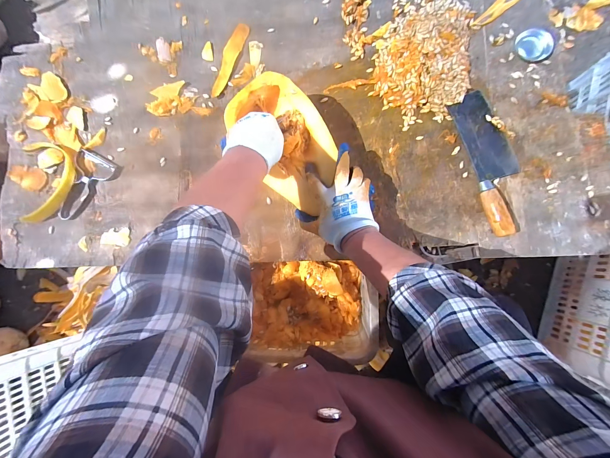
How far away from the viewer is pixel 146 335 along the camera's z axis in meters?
0.17

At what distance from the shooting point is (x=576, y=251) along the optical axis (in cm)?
47.4

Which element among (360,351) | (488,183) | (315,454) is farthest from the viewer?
(360,351)

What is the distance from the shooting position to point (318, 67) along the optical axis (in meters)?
0.53

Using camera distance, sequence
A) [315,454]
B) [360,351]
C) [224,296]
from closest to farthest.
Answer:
[315,454], [224,296], [360,351]

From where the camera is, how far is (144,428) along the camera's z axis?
5.18 inches

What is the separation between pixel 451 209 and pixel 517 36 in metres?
0.36

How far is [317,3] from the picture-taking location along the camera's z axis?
0.54 meters

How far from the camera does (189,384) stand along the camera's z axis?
0.532 feet

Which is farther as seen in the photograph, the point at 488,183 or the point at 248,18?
the point at 248,18

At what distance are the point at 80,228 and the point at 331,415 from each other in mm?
621

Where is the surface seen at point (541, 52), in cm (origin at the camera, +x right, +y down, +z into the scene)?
(44.8, -33.3, 49.4)

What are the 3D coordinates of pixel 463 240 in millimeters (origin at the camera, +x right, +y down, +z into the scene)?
(295, 22, 485)

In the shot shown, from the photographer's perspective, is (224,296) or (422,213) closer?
(224,296)

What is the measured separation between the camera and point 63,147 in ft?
1.83

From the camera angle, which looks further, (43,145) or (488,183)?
(43,145)

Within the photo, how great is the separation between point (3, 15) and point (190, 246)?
5.174 ft

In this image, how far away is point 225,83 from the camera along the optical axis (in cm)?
55.0

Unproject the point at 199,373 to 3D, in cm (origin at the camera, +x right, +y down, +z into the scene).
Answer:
(-6.9, 9.5, 17.2)

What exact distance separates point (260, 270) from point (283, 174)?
0.27 m

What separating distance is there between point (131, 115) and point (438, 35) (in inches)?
25.14

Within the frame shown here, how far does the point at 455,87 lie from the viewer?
488mm

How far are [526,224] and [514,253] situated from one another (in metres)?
0.06
